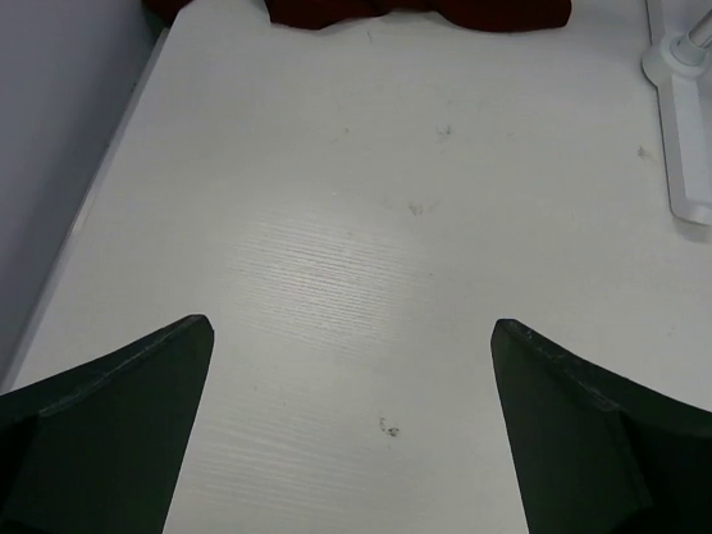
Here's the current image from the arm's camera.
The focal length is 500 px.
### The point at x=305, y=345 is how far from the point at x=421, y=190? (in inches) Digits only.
6.8

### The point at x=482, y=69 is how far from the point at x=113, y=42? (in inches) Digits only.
13.9

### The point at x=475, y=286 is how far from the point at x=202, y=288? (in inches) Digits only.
8.8

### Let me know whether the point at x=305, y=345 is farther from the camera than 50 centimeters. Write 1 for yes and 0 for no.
0

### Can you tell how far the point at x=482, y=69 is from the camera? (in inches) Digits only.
19.7

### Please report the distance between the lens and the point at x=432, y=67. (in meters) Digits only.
0.497

